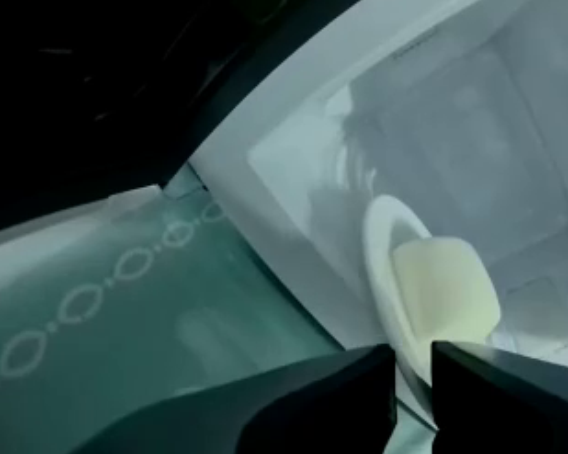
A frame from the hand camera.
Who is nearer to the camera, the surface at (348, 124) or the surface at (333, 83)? surface at (333, 83)
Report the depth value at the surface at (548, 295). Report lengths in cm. 20.6
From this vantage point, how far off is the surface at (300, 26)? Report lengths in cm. 7.4
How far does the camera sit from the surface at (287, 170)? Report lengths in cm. 13.7
